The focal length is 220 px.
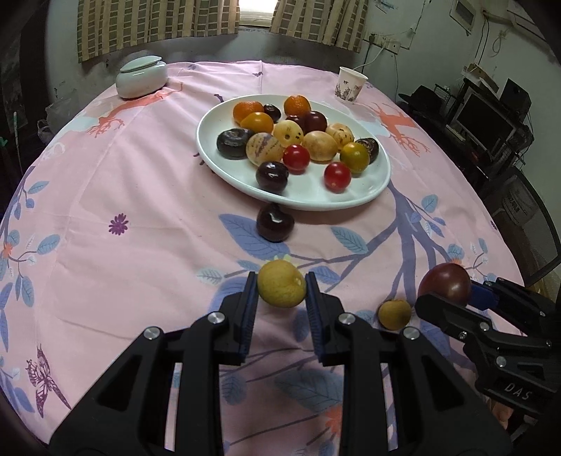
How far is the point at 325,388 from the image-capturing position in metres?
0.121

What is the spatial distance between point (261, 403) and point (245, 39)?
4.161 feet

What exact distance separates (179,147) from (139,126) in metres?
0.118

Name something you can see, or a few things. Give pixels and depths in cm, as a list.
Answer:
- pink worktop (140, 246): 16.7 cm

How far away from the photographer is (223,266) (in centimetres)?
16.9

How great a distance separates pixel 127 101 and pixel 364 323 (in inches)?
22.67

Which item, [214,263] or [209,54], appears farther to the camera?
[209,54]

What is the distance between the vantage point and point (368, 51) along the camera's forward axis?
0.865 m

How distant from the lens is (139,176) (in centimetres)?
21.4

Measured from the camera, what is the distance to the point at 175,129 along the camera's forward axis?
10.96 inches

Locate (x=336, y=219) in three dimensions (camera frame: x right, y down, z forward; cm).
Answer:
(6.0, -0.4, 22.3)

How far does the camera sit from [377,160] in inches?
10.76

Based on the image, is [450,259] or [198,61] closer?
[450,259]

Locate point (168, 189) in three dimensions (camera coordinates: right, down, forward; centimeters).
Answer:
(-12.2, -3.5, 21.0)

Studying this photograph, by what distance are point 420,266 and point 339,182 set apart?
0.134 m

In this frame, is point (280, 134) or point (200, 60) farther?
point (200, 60)

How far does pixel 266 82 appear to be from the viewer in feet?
1.474

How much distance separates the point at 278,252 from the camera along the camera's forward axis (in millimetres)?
189
